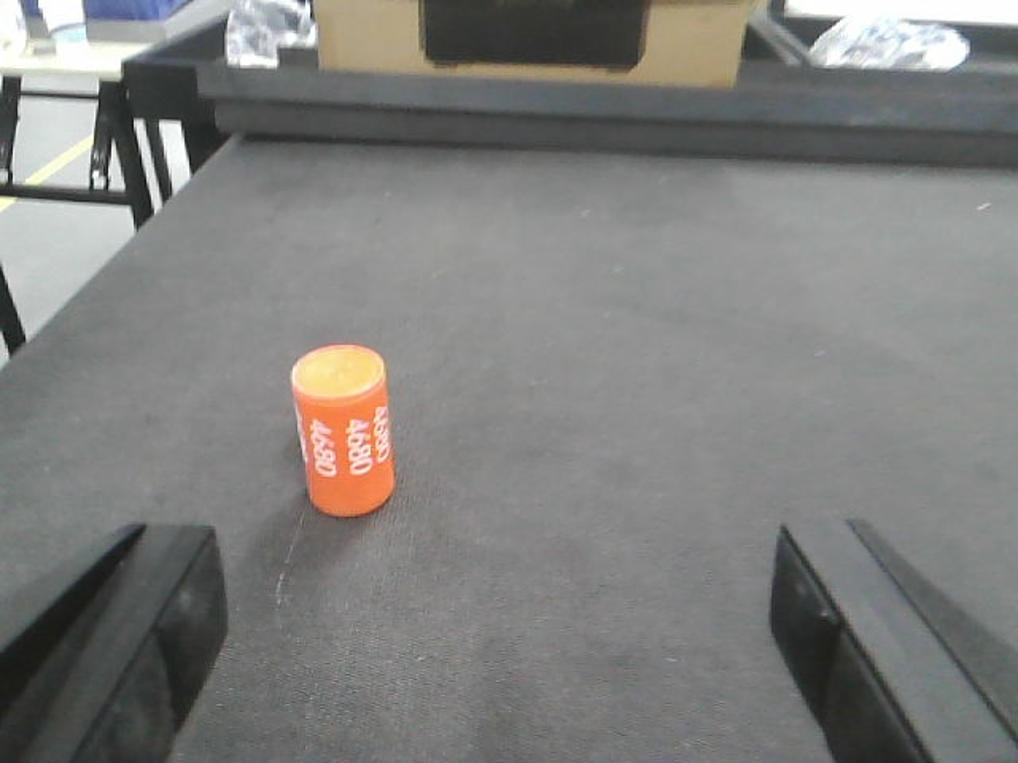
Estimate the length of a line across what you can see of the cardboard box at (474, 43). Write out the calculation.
True span ≈ 46.1 cm
Edges: (320, 43), (742, 43)
Apparent span = 742 - 320 = 422 px
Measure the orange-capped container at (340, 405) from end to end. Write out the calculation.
True span ≈ 9.0 cm
Edges: (335, 345), (351, 516)
Apparent span = √((351 - 335)² + (516 - 345)²) = 172 px
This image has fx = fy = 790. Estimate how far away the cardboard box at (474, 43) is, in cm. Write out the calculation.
Distance = focal length × true span / apparent span = 790 × 46.1 / 422 = 86.3 cm
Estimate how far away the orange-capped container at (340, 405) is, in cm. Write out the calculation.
Distance = focal length × true span / apparent span = 790 × 9.0 / 172 = 41.3 cm
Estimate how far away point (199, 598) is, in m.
0.100
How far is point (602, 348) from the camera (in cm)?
56.0
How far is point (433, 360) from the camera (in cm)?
54.2
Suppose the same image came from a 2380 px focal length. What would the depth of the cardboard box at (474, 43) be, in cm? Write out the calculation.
Distance = focal length × true span / apparent span = 2380 × 46.1 / 422 = 260.0 cm
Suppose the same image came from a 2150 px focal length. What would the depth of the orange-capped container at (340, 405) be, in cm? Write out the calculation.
Distance = focal length × true span / apparent span = 2150 × 9.0 / 172 = 112.5 cm
